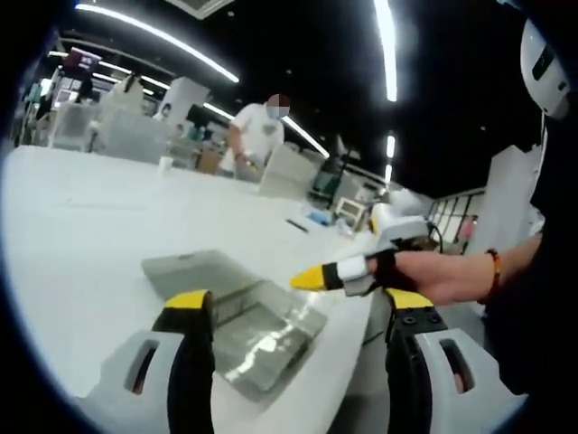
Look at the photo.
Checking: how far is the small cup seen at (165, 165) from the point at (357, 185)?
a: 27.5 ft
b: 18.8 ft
b
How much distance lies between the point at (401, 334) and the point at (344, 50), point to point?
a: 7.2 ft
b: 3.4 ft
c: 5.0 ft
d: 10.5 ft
d
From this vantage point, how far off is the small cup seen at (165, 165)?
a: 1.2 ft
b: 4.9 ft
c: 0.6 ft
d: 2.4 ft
d
